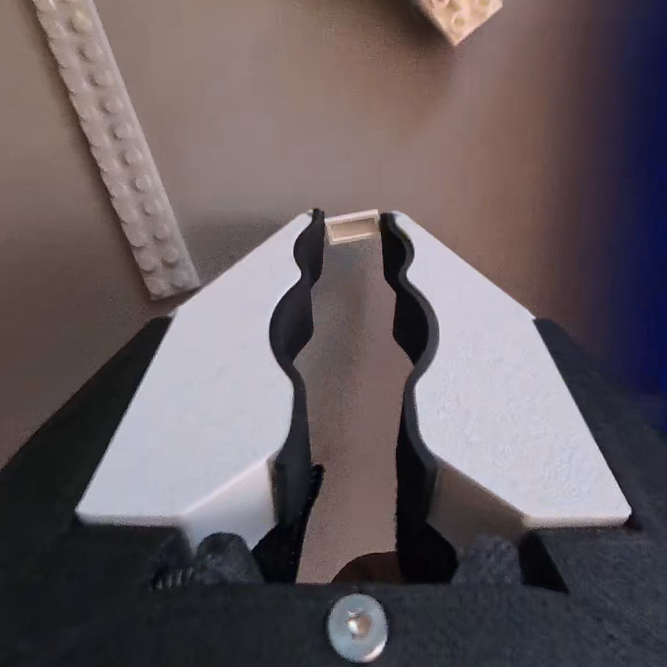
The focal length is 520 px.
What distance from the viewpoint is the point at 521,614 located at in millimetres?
55

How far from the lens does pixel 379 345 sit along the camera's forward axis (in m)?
0.17

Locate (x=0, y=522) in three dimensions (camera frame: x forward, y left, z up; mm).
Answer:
(68, 39, -22)

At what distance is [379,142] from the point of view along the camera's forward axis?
0.500ft

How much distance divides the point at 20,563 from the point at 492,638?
0.168ft

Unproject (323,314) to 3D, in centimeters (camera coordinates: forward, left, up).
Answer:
(17.1, 0.2, 0.8)

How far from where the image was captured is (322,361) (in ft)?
0.58

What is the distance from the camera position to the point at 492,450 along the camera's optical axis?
0.244 feet

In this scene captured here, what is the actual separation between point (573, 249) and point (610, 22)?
6.6 centimetres

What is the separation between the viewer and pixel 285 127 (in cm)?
15.4

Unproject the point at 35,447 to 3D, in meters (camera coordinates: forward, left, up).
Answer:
(0.076, 0.040, -0.015)

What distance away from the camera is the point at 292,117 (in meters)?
0.15

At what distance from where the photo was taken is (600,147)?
14.7 cm

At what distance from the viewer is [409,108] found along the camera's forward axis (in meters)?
0.15
